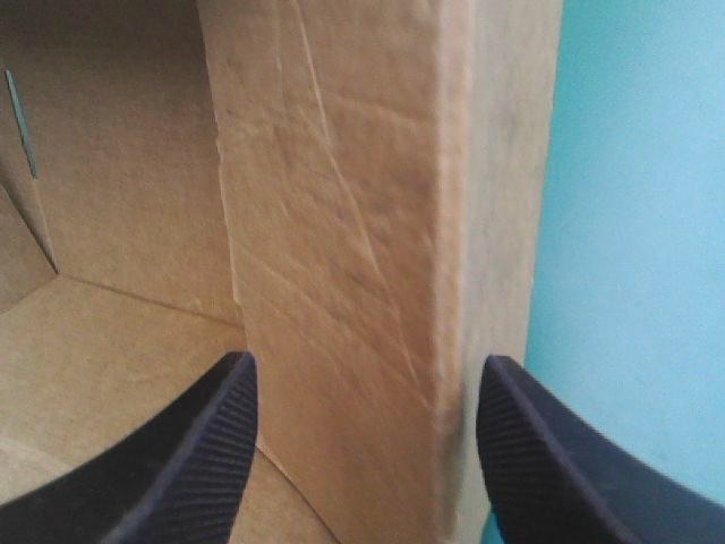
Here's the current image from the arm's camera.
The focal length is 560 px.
Say which is more distant from the camera: the spot at 576,83 or the spot at 573,475. -> The spot at 576,83
What's the camera depth reading for the spot at 245,435 (inches)? A rough figure will do. -> 4 inches
What depth does the camera see the spot at 502,370 at (inches)? A rough figure will do. -> 4 inches
Compute the depth of the spot at 437,467 in camera coordinates. I need it in inches. A rough figure will do. -> 5 inches
